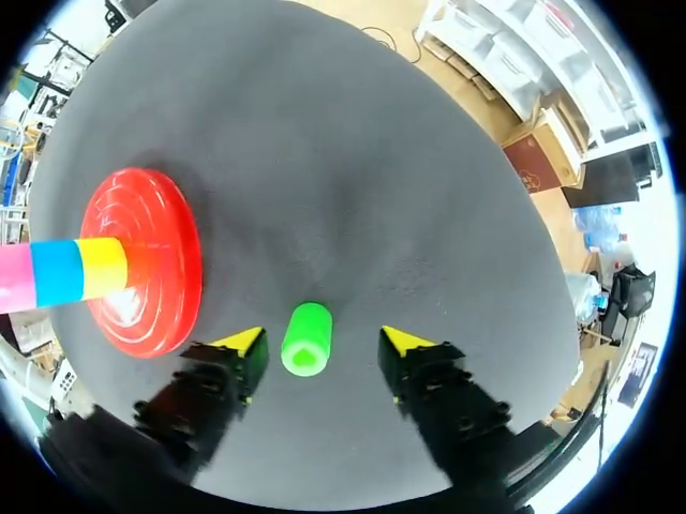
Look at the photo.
**Question:** How far is point 247,147 from where the picture was taken?
**Answer:** The estimated depth of point 247,147 from the camera is 15.1cm.

**Question:** How far is point 152,193 from where the picture was taken?
**Answer:** From the look of it, point 152,193 is 12.7cm from the camera.

**Question:** Estimate the camera's range to point 507,132.
**Answer:** The camera is separated from point 507,132 by 94.9cm.

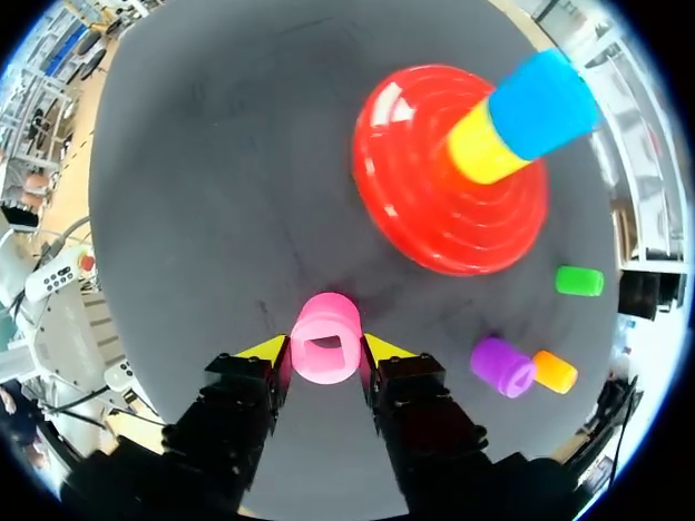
**Question:** How far is point 506,105 from where the picture was taken?
**Answer:** The estimated depth of point 506,105 from the camera is 7.4cm.

**Question:** How far is point 497,298 from where the picture was taken?
**Answer:** From the look of it, point 497,298 is 16.9cm from the camera.

**Question:** Estimate the camera's range to point 341,60.
**Answer:** The camera is separated from point 341,60 by 14.8cm.

